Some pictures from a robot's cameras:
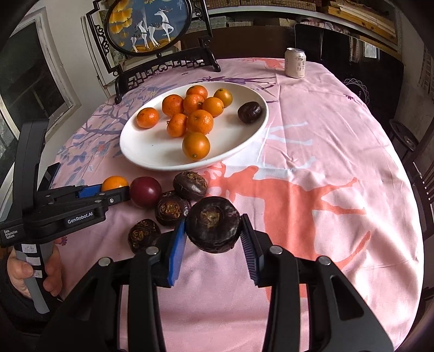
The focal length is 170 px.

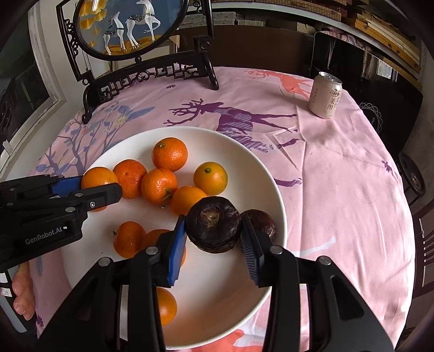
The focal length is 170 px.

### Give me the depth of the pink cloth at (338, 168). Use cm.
approx. 19.8 cm

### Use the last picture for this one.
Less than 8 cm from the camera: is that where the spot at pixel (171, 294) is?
no

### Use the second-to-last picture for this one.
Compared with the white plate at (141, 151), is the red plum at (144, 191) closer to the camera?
yes

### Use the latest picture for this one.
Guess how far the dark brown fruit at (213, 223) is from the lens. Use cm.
approx. 10.9 cm

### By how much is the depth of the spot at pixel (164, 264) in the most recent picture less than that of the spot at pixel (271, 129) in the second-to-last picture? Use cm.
17.8 cm

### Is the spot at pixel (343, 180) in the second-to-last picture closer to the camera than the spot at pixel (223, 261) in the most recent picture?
no

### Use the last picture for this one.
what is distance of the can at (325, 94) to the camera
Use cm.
approx. 24.2 cm

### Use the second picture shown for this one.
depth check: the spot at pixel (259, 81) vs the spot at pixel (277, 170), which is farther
the spot at pixel (259, 81)

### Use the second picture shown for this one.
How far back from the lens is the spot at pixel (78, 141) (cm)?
approx. 30.2 cm

